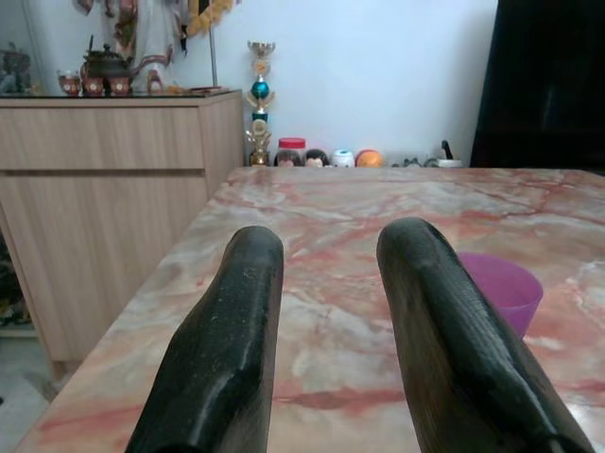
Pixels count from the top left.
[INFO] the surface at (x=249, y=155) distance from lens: 154 centimetres.
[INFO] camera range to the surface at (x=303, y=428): 25 centimetres.
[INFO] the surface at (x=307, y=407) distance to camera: 27 centimetres.
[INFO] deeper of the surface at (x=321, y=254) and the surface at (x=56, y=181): The surface at (x=56, y=181).
